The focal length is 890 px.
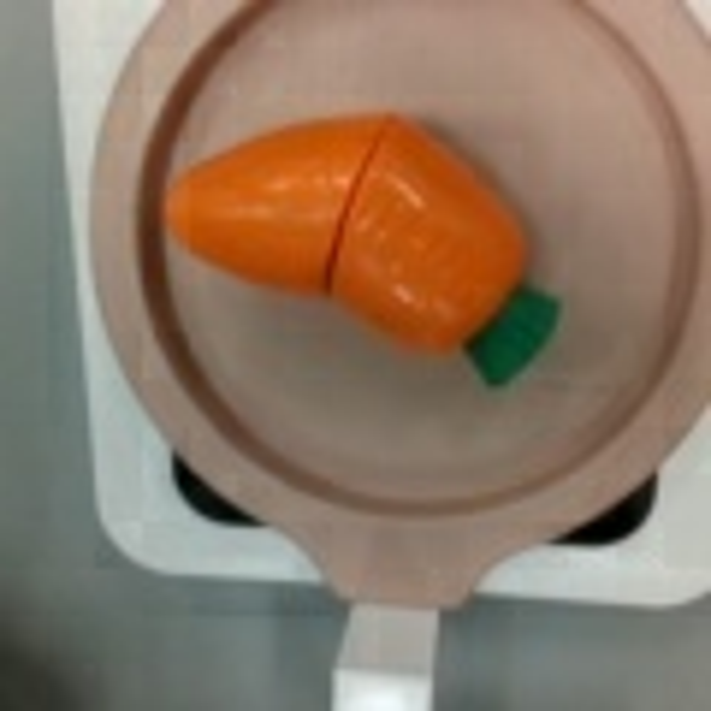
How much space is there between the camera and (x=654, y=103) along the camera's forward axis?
169 millimetres

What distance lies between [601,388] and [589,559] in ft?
0.15

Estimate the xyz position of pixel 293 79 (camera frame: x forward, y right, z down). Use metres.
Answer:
(0.181, -0.018, -0.061)

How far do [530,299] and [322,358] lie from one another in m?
0.05

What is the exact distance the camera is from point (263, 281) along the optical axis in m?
0.17

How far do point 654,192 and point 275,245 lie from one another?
7.6 cm

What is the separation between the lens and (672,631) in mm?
248

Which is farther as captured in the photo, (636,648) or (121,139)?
(636,648)

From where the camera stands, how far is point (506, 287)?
0.523ft

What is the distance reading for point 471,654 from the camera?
257 mm

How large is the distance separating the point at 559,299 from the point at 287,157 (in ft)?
0.21

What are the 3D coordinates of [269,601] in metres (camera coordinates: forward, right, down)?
(0.262, -0.033, 0.064)

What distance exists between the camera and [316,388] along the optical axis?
199 mm

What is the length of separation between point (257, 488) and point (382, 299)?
0.06m

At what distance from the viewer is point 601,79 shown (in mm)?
172

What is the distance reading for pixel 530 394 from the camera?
0.630ft

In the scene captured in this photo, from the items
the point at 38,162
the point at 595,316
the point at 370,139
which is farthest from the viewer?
the point at 38,162

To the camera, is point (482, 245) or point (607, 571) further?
point (607, 571)

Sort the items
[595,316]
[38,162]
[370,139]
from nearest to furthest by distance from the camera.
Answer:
1. [370,139]
2. [595,316]
3. [38,162]

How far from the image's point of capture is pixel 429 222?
152mm

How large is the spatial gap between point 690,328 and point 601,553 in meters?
0.06

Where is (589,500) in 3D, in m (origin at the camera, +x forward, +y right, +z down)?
(0.187, 0.043, 0.025)

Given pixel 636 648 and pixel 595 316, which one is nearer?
pixel 595 316
